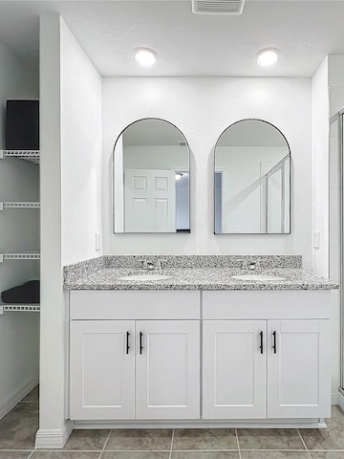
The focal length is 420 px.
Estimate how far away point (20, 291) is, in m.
2.574
